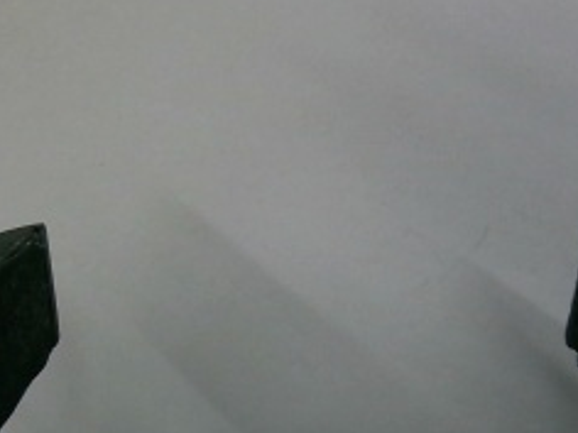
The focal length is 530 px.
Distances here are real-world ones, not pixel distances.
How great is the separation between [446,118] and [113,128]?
88mm

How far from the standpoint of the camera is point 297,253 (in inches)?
4.87

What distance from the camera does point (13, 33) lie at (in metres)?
0.158

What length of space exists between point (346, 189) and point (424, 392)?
1.92 inches

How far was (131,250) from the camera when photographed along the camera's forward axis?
0.126 meters

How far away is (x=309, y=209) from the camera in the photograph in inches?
5.04

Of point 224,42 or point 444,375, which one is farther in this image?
point 224,42

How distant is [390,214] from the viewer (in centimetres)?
12.7

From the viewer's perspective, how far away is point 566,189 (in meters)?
0.127

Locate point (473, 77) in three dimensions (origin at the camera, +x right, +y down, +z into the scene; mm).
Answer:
(48, -37, 141)

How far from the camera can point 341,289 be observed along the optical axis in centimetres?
12.0

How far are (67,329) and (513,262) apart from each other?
101mm

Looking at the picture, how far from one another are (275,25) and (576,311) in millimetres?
108

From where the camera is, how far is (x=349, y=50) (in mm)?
147

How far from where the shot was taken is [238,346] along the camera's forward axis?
4.56 inches

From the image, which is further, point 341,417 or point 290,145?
point 290,145

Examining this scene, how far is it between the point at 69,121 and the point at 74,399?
0.243 ft

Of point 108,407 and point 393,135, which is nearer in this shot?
point 108,407

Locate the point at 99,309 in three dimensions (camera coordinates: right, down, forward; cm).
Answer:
(-4.4, 2.1, 12.1)

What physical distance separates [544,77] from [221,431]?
0.385 feet

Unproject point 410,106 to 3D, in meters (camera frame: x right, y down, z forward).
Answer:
(0.031, -0.028, 0.138)
